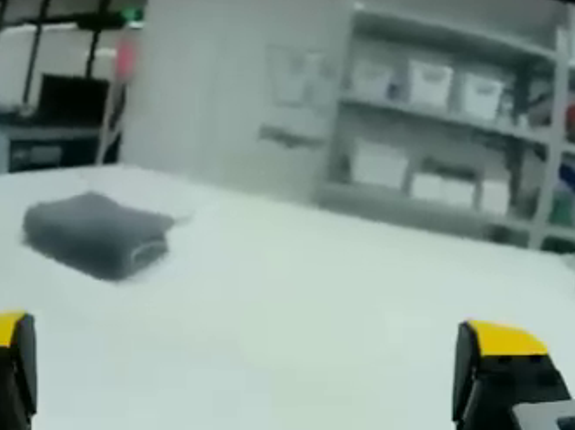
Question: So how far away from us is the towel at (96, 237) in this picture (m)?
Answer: 0.43 meters.

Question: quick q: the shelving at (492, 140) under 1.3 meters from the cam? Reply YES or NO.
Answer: NO.

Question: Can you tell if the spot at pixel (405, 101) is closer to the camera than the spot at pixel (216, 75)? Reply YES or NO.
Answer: YES.

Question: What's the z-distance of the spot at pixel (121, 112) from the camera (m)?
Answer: 2.68 meters.

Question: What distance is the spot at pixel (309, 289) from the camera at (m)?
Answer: 0.56 meters.

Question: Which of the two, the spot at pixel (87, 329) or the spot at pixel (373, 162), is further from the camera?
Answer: The spot at pixel (373, 162).

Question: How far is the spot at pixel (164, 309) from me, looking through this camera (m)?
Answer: 0.41 meters.

